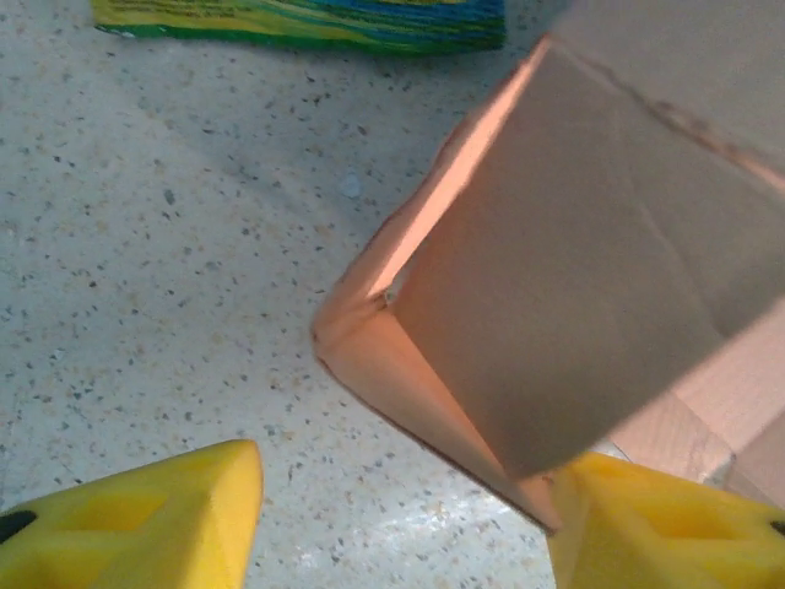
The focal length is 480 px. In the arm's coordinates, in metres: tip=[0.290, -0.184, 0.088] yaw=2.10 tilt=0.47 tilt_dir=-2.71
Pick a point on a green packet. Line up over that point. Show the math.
Green packet: at (421, 27)
Spot straight below the gripper: (389, 390)
Error right in the image ≈ 0.009 m
Error up in the image ≈ 0.117 m
Image right, in the arm's axes = (cos(yaw), sin(yaw)) = (cos(2.10), sin(2.10)) = (-0.505, 0.863)
Image up, in the arm's axes = (-sin(yaw), cos(yaw)) = (-0.863, -0.505)
Move = error right · image right + error up · image up = 0.009 · (-0.505, 0.863) + 0.117 · (-0.863, -0.505) = (-0.106, -0.051) m
New position = tip + move = (0.290, -0.184) + (-0.106, -0.051) = (0.184, -0.235) m
Distance to move = √((-0.106)² + (-0.051)²) = 0.118 m
Lined up to begin with (within 0.02 m)? 0.118 ≥ 0.02, so no
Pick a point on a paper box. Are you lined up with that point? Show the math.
Paper box: at (573, 287)
Spot straight below the gripper: (389, 390)
Error right in the image ≈ 0.020 m
Error up in the image ≈ 0.035 m
Image right, in the arm's axes = (cos(yaw), sin(yaw)) = (cos(2.10), sin(2.10)) = (-0.505, 0.863)
Image up, in the arm's axes = (-sin(yaw), cos(yaw)) = (-0.863, -0.505)
Move = error right · image right + error up · image up = 0.020 · (-0.505, 0.863) + 0.035 · (-0.863, -0.505) = (-0.040, 0.000) m
New position = tip + move = (0.290, -0.184) + (-0.040, 0.000) = (0.250, -0.184) m
Distance to move = √((-0.040)² + 0.000²) = 0.040 m
Lined up (within 0.02 m)? 0.040 ≥ 0.02, so no
